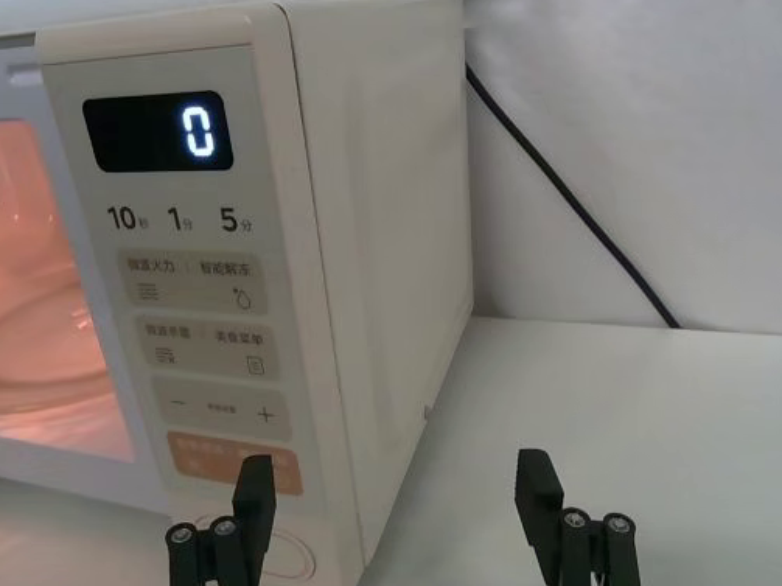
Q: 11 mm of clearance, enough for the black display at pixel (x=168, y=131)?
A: No
